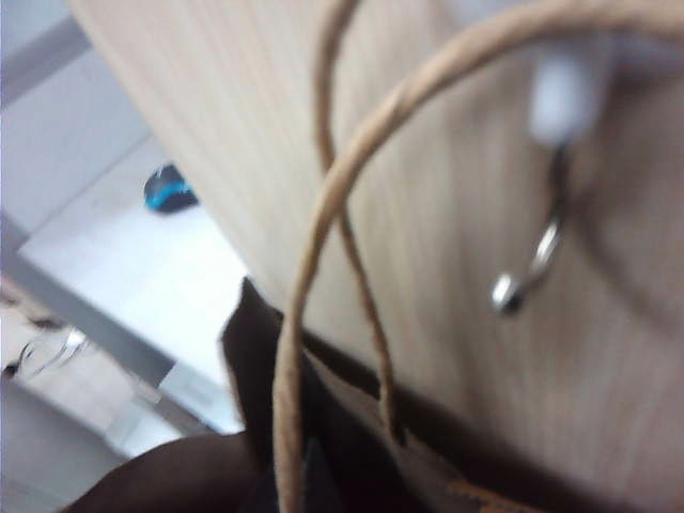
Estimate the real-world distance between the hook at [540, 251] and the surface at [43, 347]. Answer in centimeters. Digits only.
189.5
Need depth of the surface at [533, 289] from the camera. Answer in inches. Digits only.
2.6
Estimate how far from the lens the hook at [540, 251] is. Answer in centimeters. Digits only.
6.0
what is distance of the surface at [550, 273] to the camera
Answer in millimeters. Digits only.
63
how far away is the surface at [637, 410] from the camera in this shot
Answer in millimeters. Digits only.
77
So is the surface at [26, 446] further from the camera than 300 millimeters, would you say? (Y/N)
Y
